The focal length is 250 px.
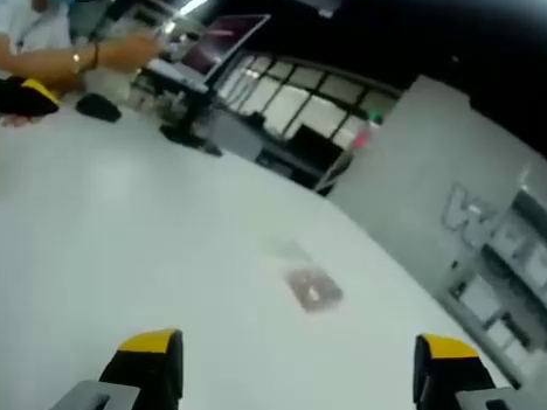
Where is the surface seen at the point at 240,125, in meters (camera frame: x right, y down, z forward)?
(-0.329, -0.773, 2.306)

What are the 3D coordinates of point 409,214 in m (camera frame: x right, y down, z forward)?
(1.442, 0.084, 2.344)

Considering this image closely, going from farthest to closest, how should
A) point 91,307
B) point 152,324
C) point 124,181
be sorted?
point 124,181
point 152,324
point 91,307

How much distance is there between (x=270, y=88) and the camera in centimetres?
482.0

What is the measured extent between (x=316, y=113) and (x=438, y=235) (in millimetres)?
2893

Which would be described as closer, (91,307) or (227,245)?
(91,307)

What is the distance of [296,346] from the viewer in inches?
8.74

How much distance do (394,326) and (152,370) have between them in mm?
448

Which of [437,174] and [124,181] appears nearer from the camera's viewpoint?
[124,181]

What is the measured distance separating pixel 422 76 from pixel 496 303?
9.354 feet

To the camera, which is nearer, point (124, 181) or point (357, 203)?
point (124, 181)

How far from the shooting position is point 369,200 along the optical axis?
2.71 metres

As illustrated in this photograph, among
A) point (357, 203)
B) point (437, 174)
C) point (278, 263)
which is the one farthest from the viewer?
point (357, 203)

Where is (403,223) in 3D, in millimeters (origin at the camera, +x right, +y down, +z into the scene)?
(1379, 186, 2361)

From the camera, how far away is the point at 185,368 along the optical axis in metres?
0.14

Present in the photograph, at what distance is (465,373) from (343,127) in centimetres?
396.5

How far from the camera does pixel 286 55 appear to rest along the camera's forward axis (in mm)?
4392

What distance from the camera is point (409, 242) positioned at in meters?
2.27

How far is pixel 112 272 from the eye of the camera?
0.558ft

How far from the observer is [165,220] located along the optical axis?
283 millimetres

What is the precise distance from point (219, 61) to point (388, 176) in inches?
99.24

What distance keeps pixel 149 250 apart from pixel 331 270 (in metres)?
0.33

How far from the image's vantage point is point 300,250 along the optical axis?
1.476 feet
